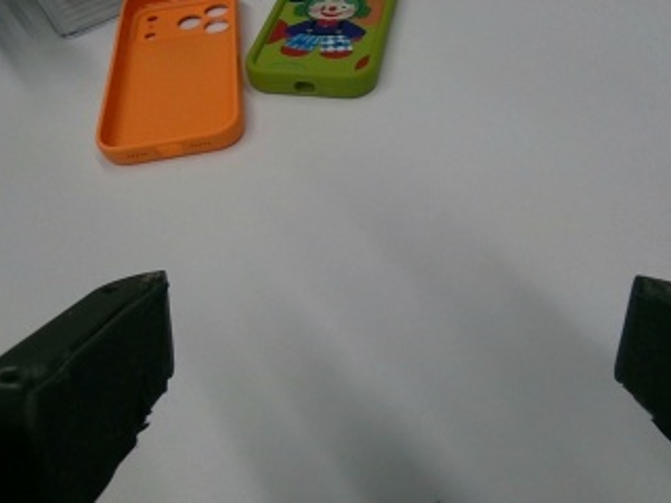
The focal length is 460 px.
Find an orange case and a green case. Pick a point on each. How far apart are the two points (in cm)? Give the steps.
Orange case: pixel (172, 101), depth ≈ 25.9 cm
Green case: pixel (319, 47), depth ≈ 26.3 cm
Difference across the image ≈ 9.0 cm
Depth difference = 26.3 - 25.9 = 0.4 cm
Total distance = sqrt(difference across the image^2 + depth difference^2) = sqrt(9.0^2 + 0.4^2) = 9.0 cm
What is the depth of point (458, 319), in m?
0.174
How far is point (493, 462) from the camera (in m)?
0.145
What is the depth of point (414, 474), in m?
0.145
